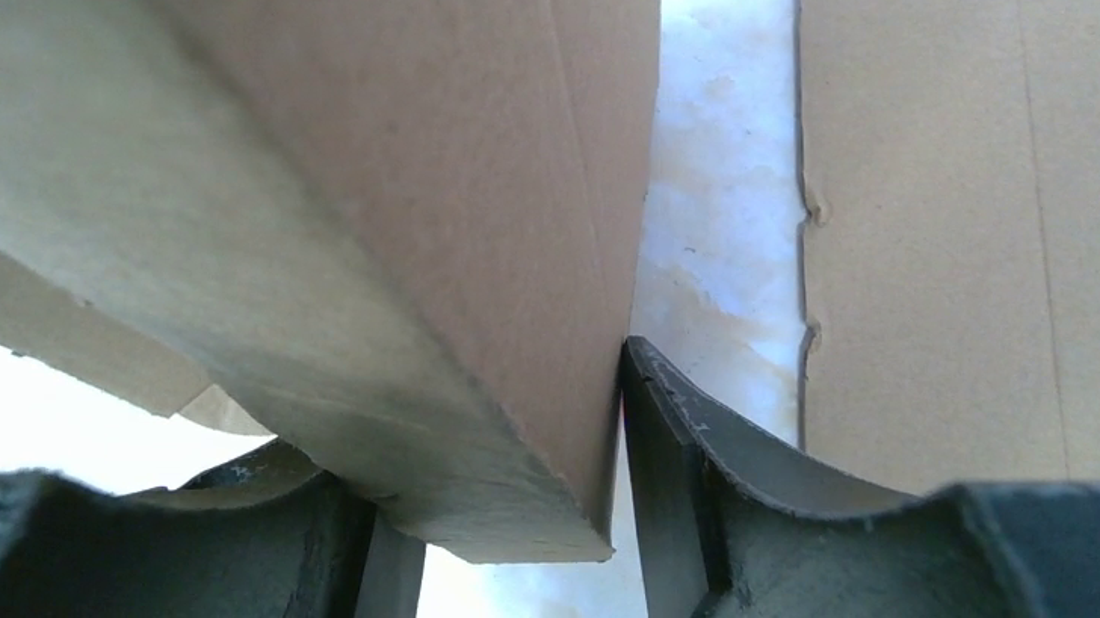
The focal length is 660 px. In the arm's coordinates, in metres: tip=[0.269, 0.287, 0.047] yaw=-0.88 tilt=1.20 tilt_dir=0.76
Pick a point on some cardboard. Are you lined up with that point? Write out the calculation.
Cardboard: at (998, 9)
Spot straight below the gripper: (558, 372)
Error right in the image ≈ 0.129 m
Error up in the image ≈ 0.098 m
Image right, in the arm's axes = (cos(yaw), sin(yaw)) = (cos(-0.88), sin(-0.88)) = (0.637, -0.771)
Image up, in the arm's axes = (-sin(yaw), cos(yaw)) = (0.771, 0.637)
Move = error right × image right + error up × image up = 0.129 × (0.637, -0.771) + 0.098 × (0.771, 0.637) = (0.158, -0.037) m
New position = tip + move = (0.269, 0.287) + (0.158, -0.037) = (0.427, 0.250) m
Distance to move = √(0.158² + (-0.037)²) = 0.162 m
Lined up (within 0.02 m)? 0.162 ≥ 0.02, so no
